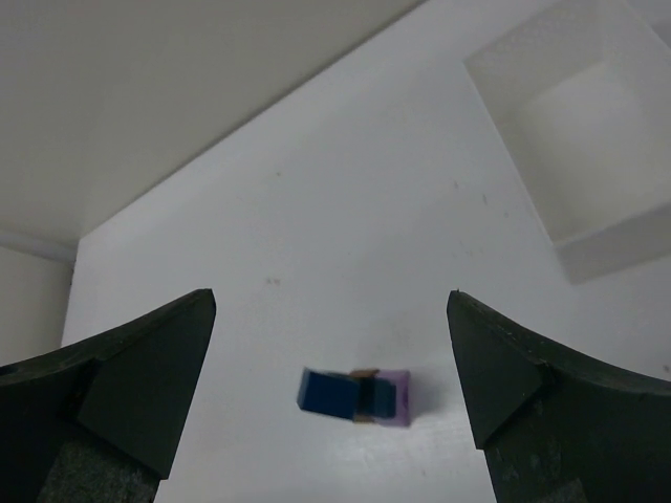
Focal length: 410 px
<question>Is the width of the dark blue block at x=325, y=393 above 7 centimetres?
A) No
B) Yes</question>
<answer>A) No</answer>
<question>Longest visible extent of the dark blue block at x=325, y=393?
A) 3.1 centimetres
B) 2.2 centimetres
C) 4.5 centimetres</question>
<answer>C) 4.5 centimetres</answer>
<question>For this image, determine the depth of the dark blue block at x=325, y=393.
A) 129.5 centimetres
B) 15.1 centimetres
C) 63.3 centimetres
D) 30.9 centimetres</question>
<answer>D) 30.9 centimetres</answer>
